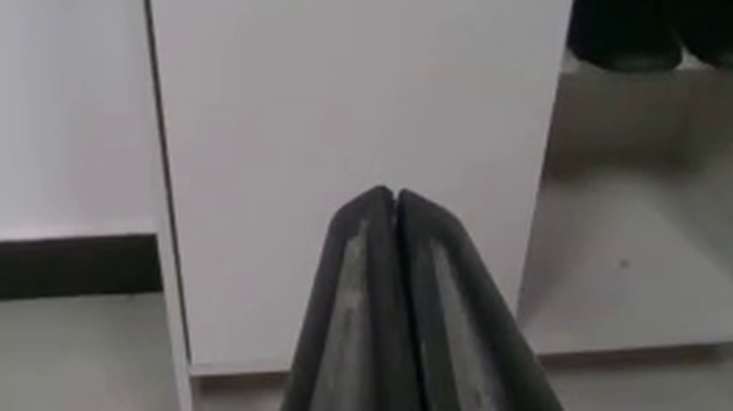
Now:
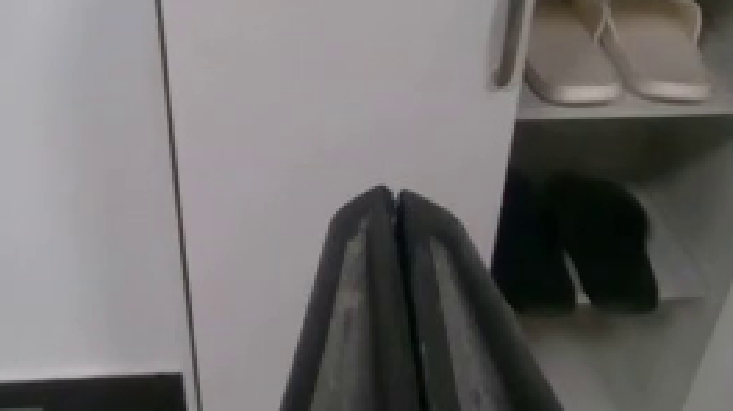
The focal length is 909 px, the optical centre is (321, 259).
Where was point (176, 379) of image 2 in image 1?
[150, 241]
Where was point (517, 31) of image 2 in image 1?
out of view
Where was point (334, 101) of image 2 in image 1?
out of view
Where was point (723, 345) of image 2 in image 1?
out of view
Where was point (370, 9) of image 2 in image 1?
out of view
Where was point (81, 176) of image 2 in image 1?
out of view
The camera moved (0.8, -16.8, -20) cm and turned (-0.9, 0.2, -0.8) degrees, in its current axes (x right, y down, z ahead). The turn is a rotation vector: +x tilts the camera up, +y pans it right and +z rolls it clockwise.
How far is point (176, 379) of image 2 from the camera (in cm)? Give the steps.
Same point in image 1: (150, 241)
Lens distortion: small
Corrected for the turn = (150, 241) rotated by (0.9, -0.2, 0.8) degrees = (147, 224)
Shift in y = 224 − 379 = -155 px
Pixels from centre = 224 − 259 = -35 px
Depth = (focal length × move down − pixels from centre × move ahead) / shift = (909 × (-16.8) − (-35) × (-20)) / (-155) = (-15271.2 − 700) / (-155) = -15971.2 / (-155) = 103.0 cm
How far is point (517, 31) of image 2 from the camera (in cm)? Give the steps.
Same point in image 1: out of view, so can't triangulate
Estimated depth ≈ 55.7 cm
